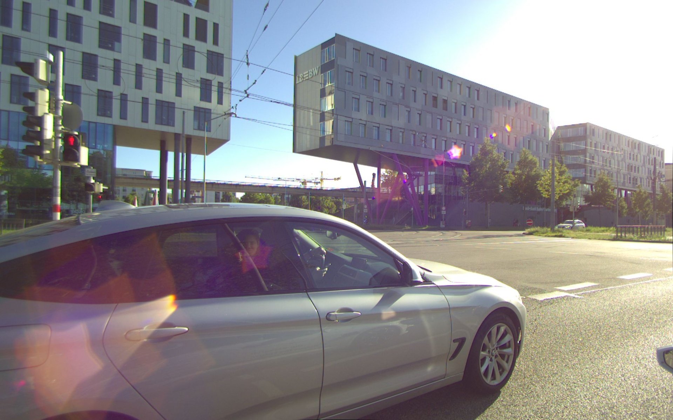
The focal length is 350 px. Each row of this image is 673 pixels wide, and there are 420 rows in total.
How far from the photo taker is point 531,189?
57.3m

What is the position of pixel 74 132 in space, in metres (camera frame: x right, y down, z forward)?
(-5.63, -1.64, 7.35)

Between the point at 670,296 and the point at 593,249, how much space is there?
31.5ft

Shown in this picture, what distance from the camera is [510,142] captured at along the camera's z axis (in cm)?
7702

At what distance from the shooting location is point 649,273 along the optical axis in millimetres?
9052

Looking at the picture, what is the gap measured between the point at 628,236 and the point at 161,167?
47.9 meters

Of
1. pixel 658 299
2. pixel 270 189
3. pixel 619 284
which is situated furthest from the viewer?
pixel 270 189

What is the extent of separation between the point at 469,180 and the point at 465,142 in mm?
17886

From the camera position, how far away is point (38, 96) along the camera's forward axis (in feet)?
22.2

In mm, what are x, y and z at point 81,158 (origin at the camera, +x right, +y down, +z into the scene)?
(-5462, -1107, 7307)

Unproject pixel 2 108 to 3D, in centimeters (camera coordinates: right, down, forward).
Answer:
(-3162, -945, 3247)

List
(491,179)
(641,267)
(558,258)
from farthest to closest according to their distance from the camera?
1. (491,179)
2. (558,258)
3. (641,267)

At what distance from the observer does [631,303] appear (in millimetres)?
5960

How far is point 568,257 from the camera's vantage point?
478 inches

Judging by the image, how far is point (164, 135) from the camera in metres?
42.7

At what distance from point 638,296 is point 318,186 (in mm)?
69664

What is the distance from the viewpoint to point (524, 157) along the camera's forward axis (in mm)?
59736

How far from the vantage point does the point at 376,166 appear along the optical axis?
7438 cm

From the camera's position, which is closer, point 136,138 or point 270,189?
point 136,138

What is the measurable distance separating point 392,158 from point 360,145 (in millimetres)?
7218

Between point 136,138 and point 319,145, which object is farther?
point 319,145

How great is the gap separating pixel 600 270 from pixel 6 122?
151 ft

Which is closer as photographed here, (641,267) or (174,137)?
(641,267)
